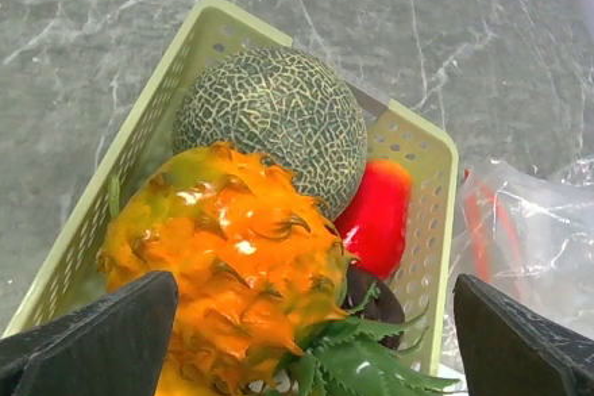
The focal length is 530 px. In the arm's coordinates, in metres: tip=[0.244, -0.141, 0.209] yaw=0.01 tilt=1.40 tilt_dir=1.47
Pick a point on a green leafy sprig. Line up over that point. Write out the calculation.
Green leafy sprig: pixel (362, 380)
Where the gripper would land: (243, 346)
Error right in the picture ≈ 0.058 m
Error up in the picture ≈ -0.006 m
Picture right, in the arm's axes = (cos(yaw), sin(yaw)) = (cos(0.01), sin(0.01)) = (1.000, 0.010)
Picture up, in the arm's axes = (-sin(yaw), cos(yaw)) = (-0.010, 1.000)
Move = error right × picture right + error up × picture up = 0.058 × (1.000, 0.010) + (-0.006) × (-0.010, 1.000) = (0.058, -0.005) m
New position = tip + move = (0.244, -0.141) + (0.058, -0.005) = (0.302, -0.146) m
Distance to move = √(0.058² + (-0.005)²) = 0.058 m
Lined up before the move (within 0.02 m)? 0.058 ≥ 0.02, so no
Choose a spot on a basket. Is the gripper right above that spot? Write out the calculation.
Basket: pixel (207, 35)
Where the gripper would land: (243, 346)
Error right in the picture ≈ -0.020 m
Error up in the picture ≈ 0.218 m
Picture right, in the arm's axes = (cos(yaw), sin(yaw)) = (cos(0.01), sin(0.01)) = (1.000, 0.010)
Picture up, in the arm's axes = (-sin(yaw), cos(yaw)) = (-0.010, 1.000)
Move = error right × picture right + error up × picture up = -0.020 × (1.000, 0.010) + 0.218 × (-0.010, 1.000) = (-0.022, 0.218) m
New position = tip + move = (0.244, -0.141) + (-0.022, 0.218) = (0.222, 0.077) m
Distance to move = √((-0.022)² + 0.218²) = 0.219 m
Lined up (within 0.02 m)? 0.219 ≥ 0.02, so no
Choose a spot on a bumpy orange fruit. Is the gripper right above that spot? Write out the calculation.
Bumpy orange fruit: pixel (234, 258)
Where the gripper would land: (243, 346)
Error right in the picture ≈ -0.012 m
Error up in the picture ≈ 0.029 m
Picture right, in the arm's axes = (cos(yaw), sin(yaw)) = (cos(0.01), sin(0.01)) = (1.000, 0.010)
Picture up, in the arm's axes = (-sin(yaw), cos(yaw)) = (-0.010, 1.000)
Move = error right × picture right + error up × picture up = -0.012 × (1.000, 0.010) + 0.029 × (-0.010, 1.000) = (-0.012, 0.029) m
New position = tip + move = (0.244, -0.141) + (-0.012, 0.029) = (0.232, -0.112) m
Distance to move = √((-0.012)² + 0.029²) = 0.031 m
Lined up (within 0.02 m)? 0.031 ≥ 0.02, so no
